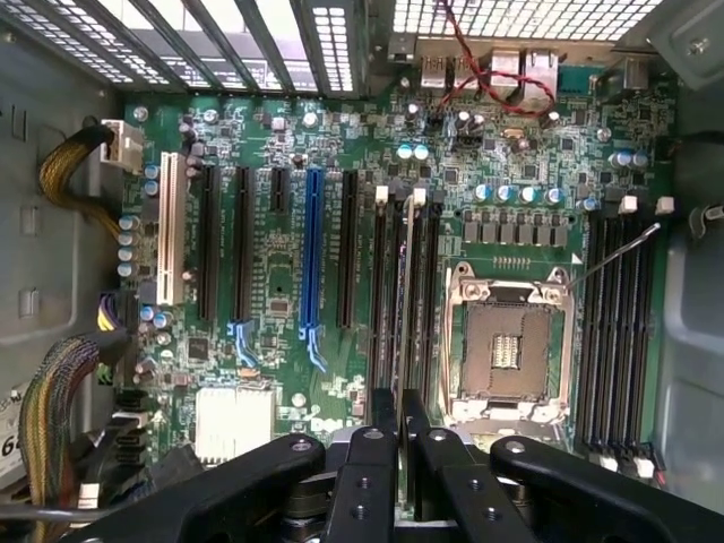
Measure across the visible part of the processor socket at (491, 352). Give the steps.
Actual span ≈ 7.7 cm
Opposite edges: (441, 350), (570, 357)
Span in the image = √((570 − 441)² + (357 − 350)²) = 129 px
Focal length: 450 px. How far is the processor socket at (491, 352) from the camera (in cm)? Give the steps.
Distance from the camera = focal length × actual span ÷ span in the image = 450 × 7.7 ÷ 129 = 26.9 cm
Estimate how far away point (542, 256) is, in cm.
26.0
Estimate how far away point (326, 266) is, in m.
0.263
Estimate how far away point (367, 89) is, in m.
0.248
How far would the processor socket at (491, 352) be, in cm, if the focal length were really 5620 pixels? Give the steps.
Distance from the camera = focal length × actual span ÷ span in the image = 5620 × 7.7 ÷ 129 = 335.5 cm
